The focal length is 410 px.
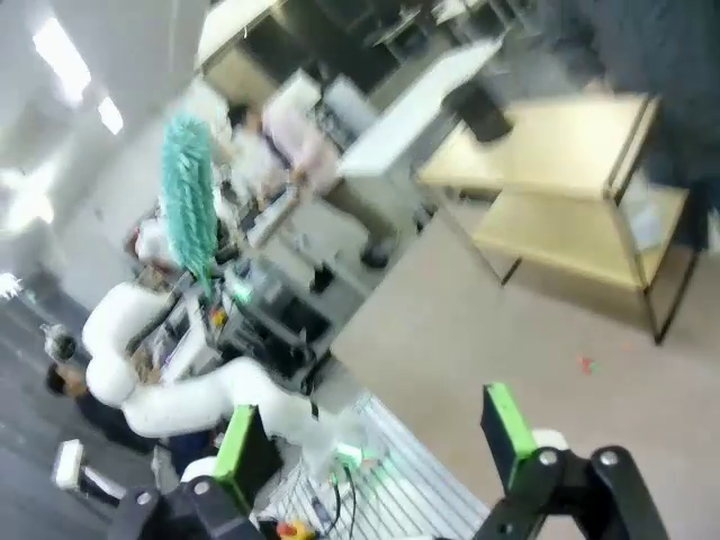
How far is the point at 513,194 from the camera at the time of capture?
0.773 meters

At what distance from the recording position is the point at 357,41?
535.5 centimetres

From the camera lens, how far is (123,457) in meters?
3.322

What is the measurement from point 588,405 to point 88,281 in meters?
6.285

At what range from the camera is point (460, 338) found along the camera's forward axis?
2.839 ft

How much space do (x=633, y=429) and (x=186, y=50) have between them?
4759 mm

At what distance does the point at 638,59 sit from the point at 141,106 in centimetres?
486.8

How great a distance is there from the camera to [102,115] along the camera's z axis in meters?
3.073

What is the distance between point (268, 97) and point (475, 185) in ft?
18.358

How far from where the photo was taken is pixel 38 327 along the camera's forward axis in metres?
3.806

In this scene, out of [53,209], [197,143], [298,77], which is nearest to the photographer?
[197,143]

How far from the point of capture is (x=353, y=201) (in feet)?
8.669

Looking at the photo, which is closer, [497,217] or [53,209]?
[497,217]

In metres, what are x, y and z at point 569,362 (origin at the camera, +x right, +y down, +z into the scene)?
(0.369, 0.150, 0.640)

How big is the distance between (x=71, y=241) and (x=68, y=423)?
286.7 centimetres

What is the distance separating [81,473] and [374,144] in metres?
2.025

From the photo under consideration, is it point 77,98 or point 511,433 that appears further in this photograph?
point 77,98

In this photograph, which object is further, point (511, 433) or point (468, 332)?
point (468, 332)

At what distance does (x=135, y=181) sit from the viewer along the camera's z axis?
4925 mm

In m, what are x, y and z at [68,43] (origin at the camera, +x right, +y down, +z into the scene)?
(-1.641, -1.316, 1.554)

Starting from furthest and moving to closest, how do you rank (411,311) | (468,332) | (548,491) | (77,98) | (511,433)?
(77,98) > (411,311) > (468,332) > (511,433) > (548,491)

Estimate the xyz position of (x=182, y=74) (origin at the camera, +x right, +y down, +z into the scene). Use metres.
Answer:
(-2.253, -2.574, 4.338)

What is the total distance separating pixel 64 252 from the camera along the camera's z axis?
4748 mm
